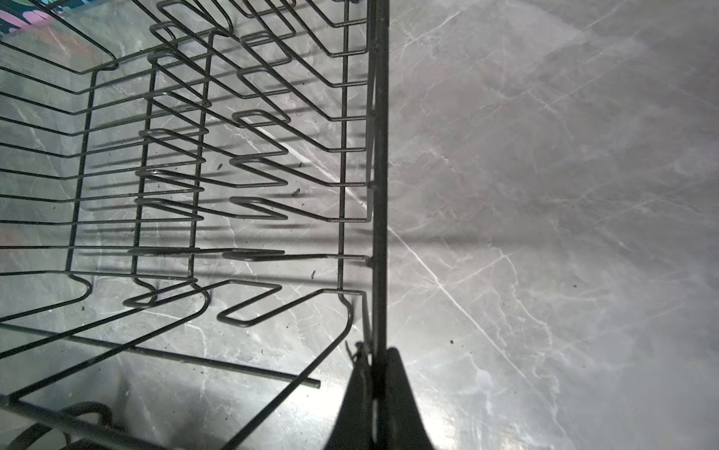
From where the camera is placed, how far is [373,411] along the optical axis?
6.5 cm

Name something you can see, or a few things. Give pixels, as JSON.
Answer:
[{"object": "rim wire", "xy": [380, 195]}]

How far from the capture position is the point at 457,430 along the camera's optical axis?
0.569 ft

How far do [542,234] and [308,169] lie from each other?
189mm

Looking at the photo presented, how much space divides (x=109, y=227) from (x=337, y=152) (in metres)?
0.298

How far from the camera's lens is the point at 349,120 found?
221 millimetres

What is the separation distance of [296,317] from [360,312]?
0.059 m

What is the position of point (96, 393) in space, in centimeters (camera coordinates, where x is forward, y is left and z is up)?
(27.7, 30.8, -18.1)

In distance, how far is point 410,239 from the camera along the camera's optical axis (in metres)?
0.196

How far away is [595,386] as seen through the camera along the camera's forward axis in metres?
0.155

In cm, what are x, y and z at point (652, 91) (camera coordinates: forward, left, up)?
(16.2, -17.9, 7.6)

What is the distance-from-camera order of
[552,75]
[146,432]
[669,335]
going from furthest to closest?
[146,432]
[552,75]
[669,335]

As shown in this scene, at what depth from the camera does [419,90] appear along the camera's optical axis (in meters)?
0.207

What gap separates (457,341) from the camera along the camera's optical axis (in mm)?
179

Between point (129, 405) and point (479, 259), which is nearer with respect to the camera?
point (479, 259)

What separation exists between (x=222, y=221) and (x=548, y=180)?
281 mm

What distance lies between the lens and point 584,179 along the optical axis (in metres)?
0.168

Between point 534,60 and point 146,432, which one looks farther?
point 146,432
